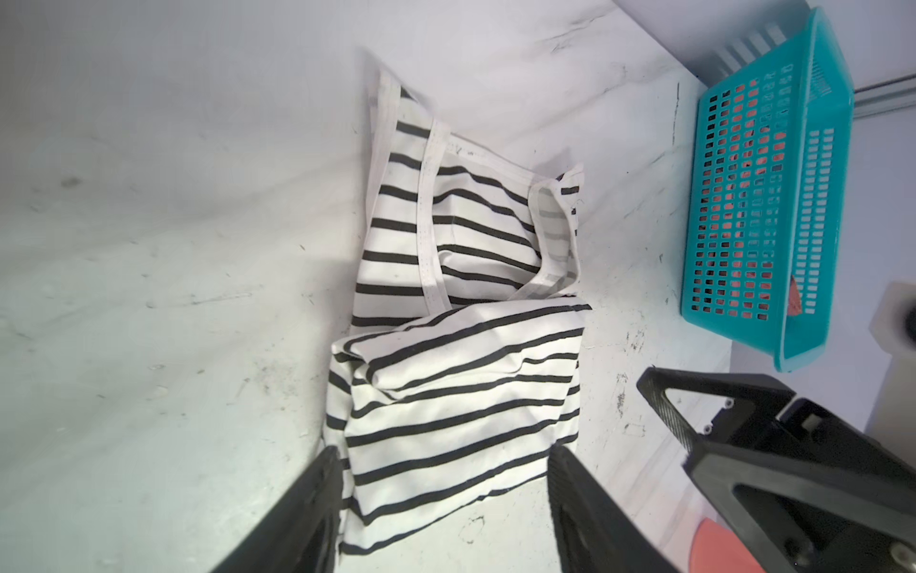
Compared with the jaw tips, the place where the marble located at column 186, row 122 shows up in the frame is higher.
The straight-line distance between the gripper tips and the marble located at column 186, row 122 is 17.4 cm.
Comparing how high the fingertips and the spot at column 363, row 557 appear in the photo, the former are higher.
